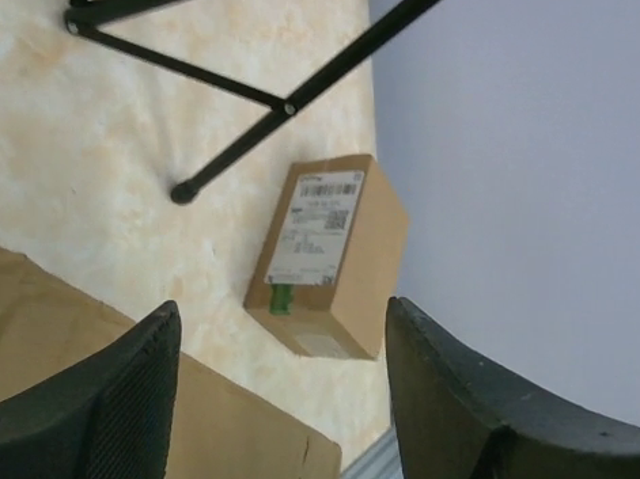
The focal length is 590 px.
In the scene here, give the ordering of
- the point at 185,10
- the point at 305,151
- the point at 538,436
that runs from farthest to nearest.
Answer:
1. the point at 305,151
2. the point at 185,10
3. the point at 538,436

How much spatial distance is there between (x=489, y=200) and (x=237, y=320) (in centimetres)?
43.3

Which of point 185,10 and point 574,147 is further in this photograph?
point 574,147

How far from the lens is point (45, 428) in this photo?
0.065m

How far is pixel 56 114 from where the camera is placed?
384 millimetres

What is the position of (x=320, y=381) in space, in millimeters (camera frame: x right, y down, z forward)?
(-2, 168, 694)

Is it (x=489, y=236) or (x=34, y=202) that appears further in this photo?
(x=489, y=236)

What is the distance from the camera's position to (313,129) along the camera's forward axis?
0.688 m

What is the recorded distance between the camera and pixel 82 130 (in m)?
0.402

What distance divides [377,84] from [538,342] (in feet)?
1.410

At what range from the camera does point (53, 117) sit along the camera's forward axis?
1.256ft

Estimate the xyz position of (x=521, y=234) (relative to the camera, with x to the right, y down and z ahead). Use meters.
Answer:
(0.270, -0.008, 0.810)

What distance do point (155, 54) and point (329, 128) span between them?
1.224 feet

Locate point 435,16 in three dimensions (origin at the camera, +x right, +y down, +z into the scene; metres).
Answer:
(0.162, -0.316, 0.837)

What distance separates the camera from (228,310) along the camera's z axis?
21.49 inches

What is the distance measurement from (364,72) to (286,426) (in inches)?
24.31

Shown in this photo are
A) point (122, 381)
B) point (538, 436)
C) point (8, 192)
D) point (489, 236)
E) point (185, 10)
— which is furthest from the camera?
point (489, 236)

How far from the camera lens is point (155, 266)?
463 millimetres

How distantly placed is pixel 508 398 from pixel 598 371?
2.573 feet

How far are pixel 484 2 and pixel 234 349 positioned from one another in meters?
0.580

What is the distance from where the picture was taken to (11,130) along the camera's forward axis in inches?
13.98

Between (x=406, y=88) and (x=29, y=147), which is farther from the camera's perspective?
(x=406, y=88)

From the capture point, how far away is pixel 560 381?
0.806 meters
